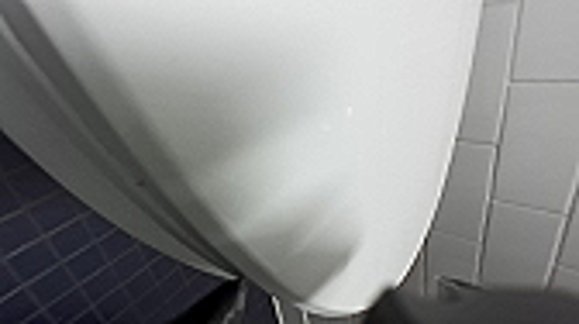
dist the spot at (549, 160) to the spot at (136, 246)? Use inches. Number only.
25.1
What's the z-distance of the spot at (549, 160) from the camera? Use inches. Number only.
14.0
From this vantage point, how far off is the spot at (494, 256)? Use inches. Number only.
17.6
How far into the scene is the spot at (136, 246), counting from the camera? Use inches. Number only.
22.3
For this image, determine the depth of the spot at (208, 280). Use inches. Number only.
28.1
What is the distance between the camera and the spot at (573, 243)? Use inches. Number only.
14.9
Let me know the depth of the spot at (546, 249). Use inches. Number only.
15.8
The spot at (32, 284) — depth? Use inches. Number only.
17.7
